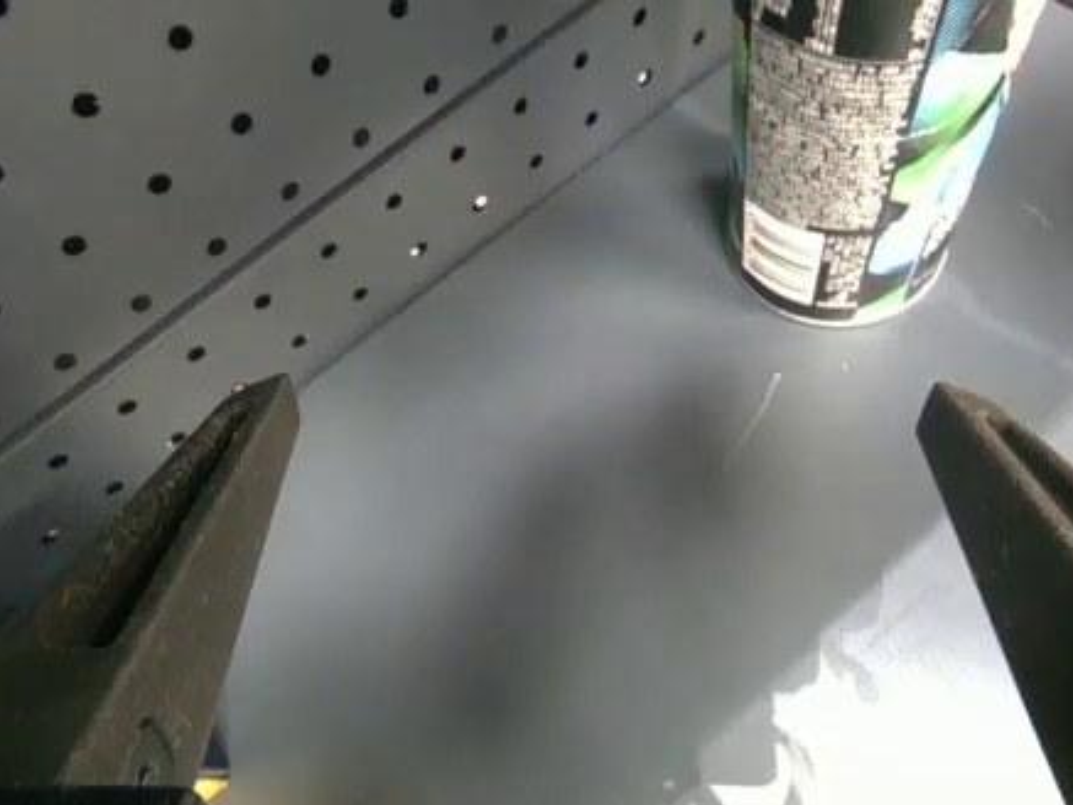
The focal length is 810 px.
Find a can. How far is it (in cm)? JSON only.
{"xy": [870, 77], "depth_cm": 15.7}
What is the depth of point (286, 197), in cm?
21.6
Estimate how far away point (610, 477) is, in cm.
24.0
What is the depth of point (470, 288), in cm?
27.4
